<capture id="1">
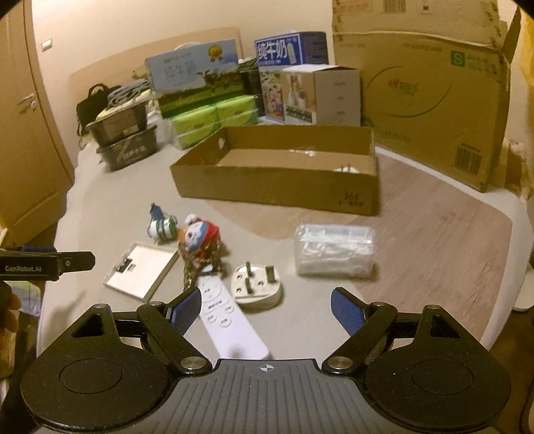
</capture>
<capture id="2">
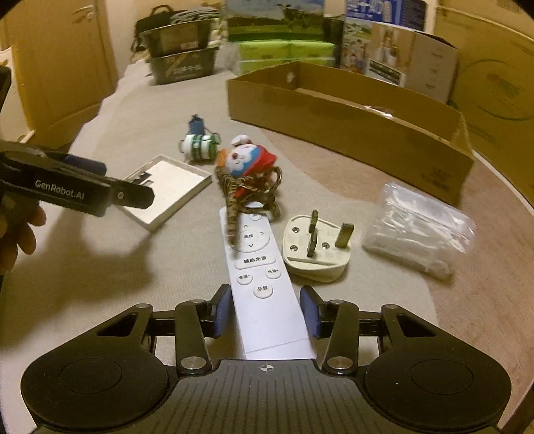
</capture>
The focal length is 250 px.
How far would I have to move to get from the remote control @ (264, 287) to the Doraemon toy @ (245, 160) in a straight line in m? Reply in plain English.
As the crow flies, the remote control @ (264, 287) to the Doraemon toy @ (245, 160) is 0.120 meters.

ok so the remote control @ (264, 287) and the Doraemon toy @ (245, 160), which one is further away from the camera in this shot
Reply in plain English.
Comparing how far the remote control @ (264, 287) and the Doraemon toy @ (245, 160) are from the camera, the farther is the Doraemon toy.

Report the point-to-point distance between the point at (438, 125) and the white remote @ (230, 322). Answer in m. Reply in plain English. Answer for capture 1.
Between the point at (438, 125) and the white remote @ (230, 322), the distance is 0.484 meters.

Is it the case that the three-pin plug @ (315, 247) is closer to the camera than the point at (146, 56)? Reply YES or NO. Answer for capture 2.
YES

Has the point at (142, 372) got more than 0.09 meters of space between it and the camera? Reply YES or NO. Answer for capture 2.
NO

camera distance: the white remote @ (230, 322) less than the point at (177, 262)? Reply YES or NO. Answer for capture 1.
YES

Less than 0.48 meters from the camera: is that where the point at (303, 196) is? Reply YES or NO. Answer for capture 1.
YES

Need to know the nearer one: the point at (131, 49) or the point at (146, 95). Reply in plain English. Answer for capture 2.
The nearer to the camera, of the point at (131, 49) and the point at (146, 95), is the point at (146, 95).

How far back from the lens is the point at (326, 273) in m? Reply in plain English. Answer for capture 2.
From where the picture was taken, the point at (326, 273) is about 0.168 meters away.

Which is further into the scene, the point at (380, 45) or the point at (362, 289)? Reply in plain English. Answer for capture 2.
Of the point at (380, 45) and the point at (362, 289), the one sitting further away is the point at (380, 45).

